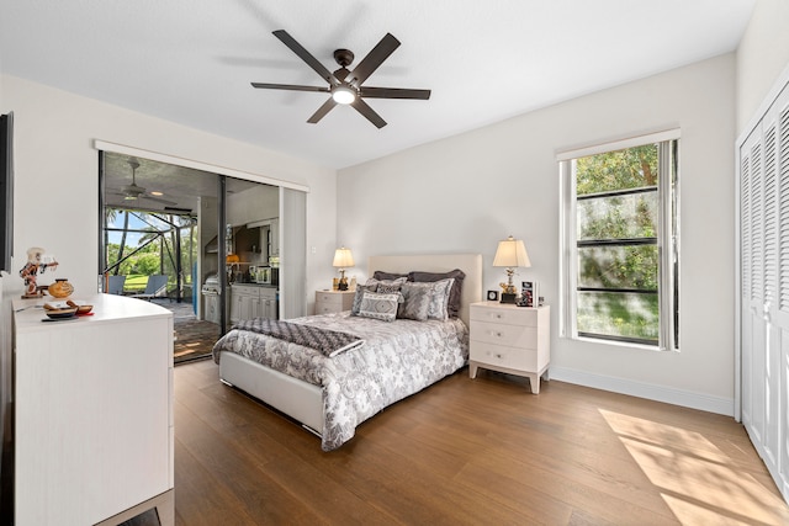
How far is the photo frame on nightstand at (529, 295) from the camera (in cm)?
306.4
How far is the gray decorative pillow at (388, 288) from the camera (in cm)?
364.4
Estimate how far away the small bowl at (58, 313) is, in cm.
125.1
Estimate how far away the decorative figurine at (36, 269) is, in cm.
218.4
